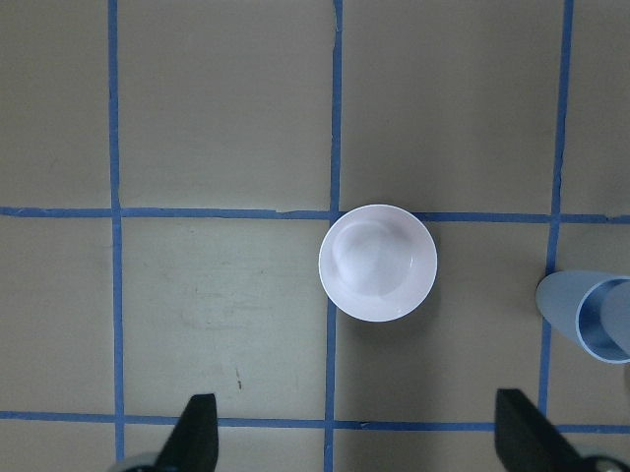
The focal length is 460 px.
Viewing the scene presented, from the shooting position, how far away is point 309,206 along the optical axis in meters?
0.50

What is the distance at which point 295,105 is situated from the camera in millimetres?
490

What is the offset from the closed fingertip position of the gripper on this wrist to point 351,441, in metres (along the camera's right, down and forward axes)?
(0.027, 0.175, 0.361)

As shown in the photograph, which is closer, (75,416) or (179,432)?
(179,432)

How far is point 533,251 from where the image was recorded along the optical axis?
0.50 meters

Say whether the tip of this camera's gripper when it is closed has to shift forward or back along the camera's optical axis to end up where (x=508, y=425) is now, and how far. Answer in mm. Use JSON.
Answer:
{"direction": "back", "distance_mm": 25}

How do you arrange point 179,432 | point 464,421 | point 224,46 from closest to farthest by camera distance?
point 179,432, point 224,46, point 464,421

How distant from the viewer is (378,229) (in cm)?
49.7

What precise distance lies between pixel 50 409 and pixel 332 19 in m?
0.54

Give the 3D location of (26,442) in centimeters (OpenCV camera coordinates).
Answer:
(-33.8, 23.7, 52.6)

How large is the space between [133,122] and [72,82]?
7.8 cm

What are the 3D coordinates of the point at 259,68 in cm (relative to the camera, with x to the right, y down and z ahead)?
(-6.2, -18.1, 48.7)

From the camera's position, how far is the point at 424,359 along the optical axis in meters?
0.51

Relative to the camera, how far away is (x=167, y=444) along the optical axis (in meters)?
0.12

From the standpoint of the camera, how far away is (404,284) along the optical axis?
0.49 m

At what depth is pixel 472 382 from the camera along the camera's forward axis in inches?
20.22

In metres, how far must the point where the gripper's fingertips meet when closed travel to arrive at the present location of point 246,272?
0.36

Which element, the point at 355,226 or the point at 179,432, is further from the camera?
the point at 355,226

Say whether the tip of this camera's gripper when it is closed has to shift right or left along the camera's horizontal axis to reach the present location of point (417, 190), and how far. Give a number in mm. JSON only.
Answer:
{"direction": "right", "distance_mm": 97}

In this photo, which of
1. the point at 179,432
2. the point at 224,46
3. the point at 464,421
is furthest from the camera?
the point at 464,421

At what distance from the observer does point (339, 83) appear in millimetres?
488

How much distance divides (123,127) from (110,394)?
30.2cm

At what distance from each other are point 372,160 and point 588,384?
0.35 metres

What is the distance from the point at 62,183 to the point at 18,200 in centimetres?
5.4

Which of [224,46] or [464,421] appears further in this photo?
[464,421]

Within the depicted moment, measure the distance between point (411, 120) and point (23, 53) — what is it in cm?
42.5

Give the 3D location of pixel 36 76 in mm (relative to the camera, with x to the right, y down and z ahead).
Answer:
(-303, -175, 491)
